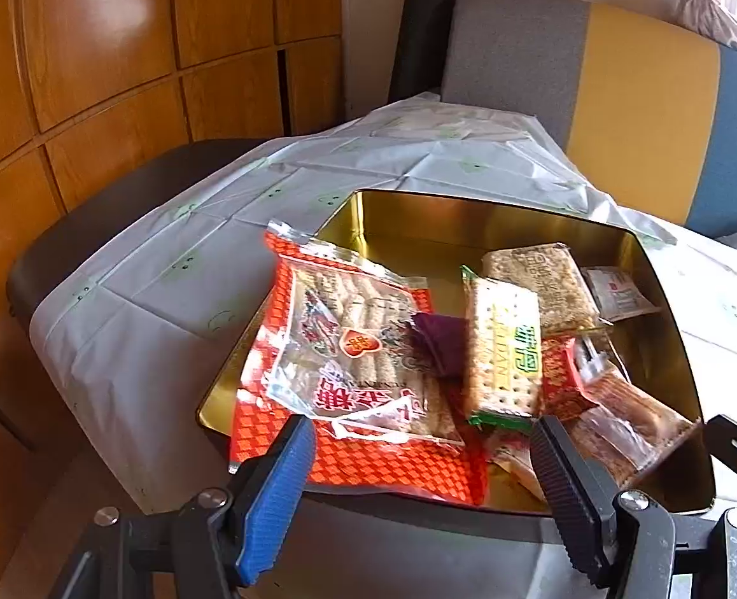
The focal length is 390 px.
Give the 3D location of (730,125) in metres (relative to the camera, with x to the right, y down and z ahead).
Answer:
(0.887, -0.469, 0.590)

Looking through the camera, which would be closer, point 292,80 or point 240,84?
point 240,84

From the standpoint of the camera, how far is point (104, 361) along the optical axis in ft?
0.960

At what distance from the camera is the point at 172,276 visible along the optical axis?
0.379 m

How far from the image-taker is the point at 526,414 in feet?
0.651

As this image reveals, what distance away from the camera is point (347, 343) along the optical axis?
0.239 metres

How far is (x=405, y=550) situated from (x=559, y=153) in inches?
34.58

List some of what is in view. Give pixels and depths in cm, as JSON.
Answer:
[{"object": "purple wrapper", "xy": [441, 340], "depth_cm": 23.8}, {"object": "red candy bag", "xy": [329, 356], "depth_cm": 21.6}, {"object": "cracker pack", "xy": [505, 356], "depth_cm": 21.3}, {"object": "gold tin", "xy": [673, 317], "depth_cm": 20.9}, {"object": "table", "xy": [126, 330], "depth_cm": 32.0}]

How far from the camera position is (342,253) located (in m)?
0.305

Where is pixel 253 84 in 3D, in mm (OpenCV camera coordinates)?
(-356, -627, 996)

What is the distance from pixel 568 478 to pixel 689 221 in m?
1.078

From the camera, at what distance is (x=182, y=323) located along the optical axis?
32.3 centimetres

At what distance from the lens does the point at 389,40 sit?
120.8cm

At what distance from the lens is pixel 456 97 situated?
3.172 feet

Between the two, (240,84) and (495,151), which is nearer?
(495,151)

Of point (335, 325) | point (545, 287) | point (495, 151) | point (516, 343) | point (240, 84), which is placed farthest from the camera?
point (240, 84)

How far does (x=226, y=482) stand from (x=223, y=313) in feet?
0.518

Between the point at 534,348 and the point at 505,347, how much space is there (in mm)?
21
